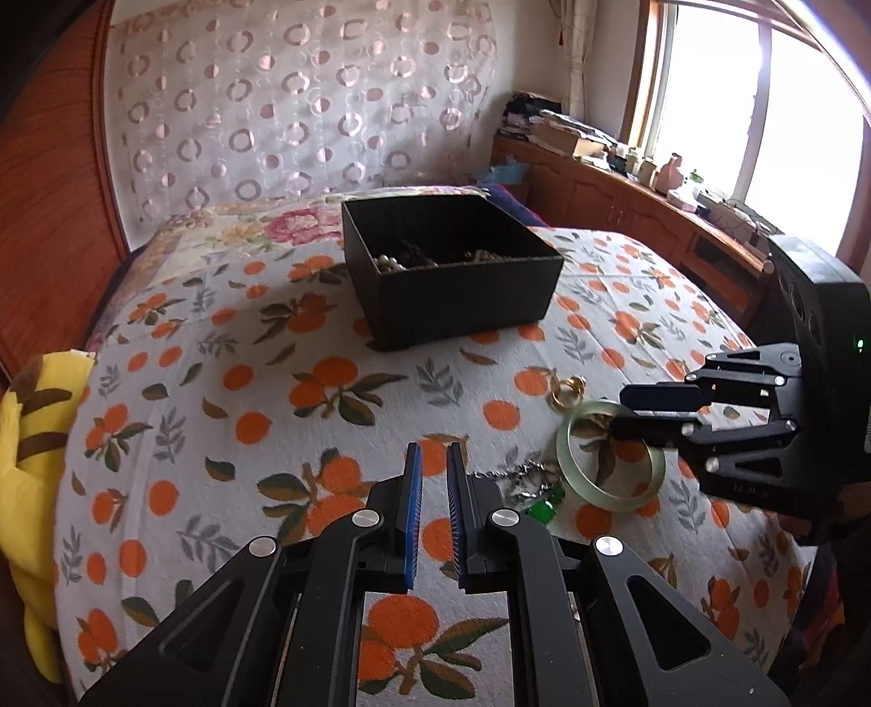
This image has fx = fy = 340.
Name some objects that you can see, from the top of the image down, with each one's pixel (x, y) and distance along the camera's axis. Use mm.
1. cardboard box: [568, 141], 1365 mm
2. pink bottle: [669, 177], 1088 mm
3. wooden cabinet: [548, 190], 1620 mm
4. wooden cabinet: [596, 200], 1347 mm
5. wooden cabinet: [643, 218], 1139 mm
6. jewelry: [480, 255], 257 mm
7. jewelry: [415, 256], 259 mm
8. jewelry: [384, 264], 251 mm
9. black box: [493, 272], 189 mm
10. gold ring: [577, 384], 193 mm
11. jewelry: [548, 488], 151 mm
12. green pendant: [557, 494], 148 mm
13. jewelry: [544, 509], 141 mm
14. green pendant: [543, 511], 141 mm

